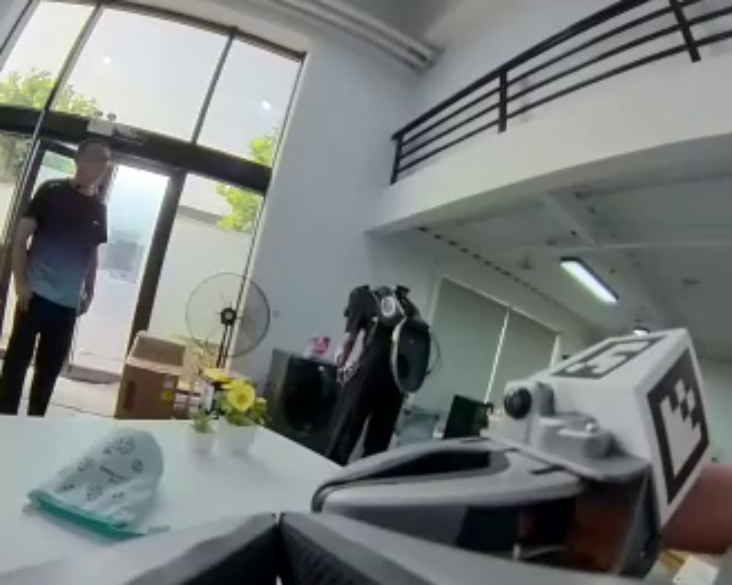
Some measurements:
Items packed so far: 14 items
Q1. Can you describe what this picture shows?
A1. A gripper with black-and-white square markers is held near a white table with a light teal patterned bag and yellow flowers, while a person stands by tall windows in a bright room with an upper railing.

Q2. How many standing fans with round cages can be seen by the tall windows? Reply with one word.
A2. One

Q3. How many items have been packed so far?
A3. 14 items

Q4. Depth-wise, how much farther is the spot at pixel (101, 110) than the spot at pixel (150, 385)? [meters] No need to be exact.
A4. 0.5m.

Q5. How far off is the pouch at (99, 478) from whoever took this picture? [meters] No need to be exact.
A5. 0.3m.

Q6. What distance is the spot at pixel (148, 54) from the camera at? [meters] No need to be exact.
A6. 3.0m.

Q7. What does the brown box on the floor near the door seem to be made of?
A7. It seems to be made of cardboard.

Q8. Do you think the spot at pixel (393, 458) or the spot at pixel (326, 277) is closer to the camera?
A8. The spot at pixel (393, 458).

